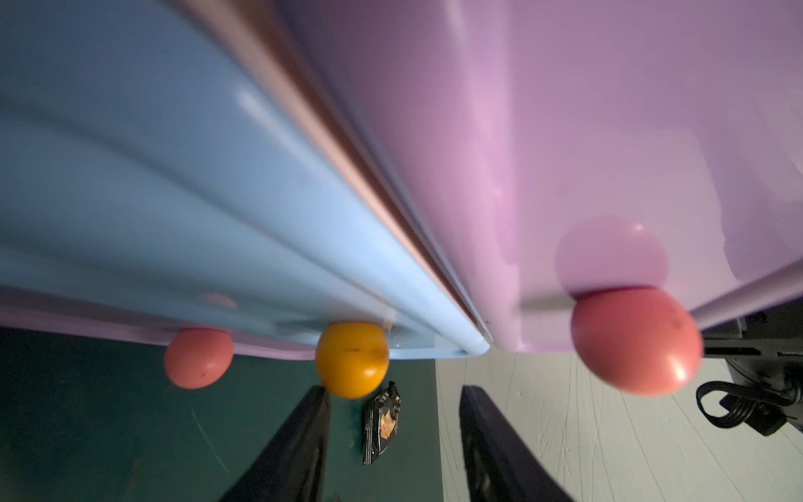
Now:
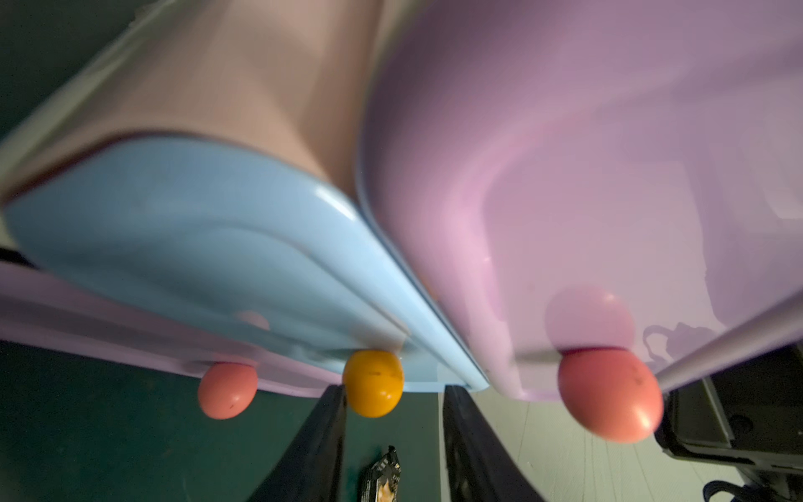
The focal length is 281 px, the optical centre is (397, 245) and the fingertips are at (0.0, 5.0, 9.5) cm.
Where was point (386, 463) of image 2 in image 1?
[387, 396]
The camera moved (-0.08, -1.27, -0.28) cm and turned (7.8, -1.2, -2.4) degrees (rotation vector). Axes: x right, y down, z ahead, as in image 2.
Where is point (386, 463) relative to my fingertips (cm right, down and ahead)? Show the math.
In image 1: (387, 396)
Lens distortion: small, but non-square pixels can throw off triangulation
Depth ~ 30.2 cm
Right of the camera ~ -1.2 cm
Down from the camera ~ 21.9 cm
Offset = (right, down, depth) - fingertips = (-1.2, 21.9, 30.2) - (0.0, 5.0, 9.5) = (-1.2, 16.9, 20.7) cm
Is that point where the fingertips would close? no
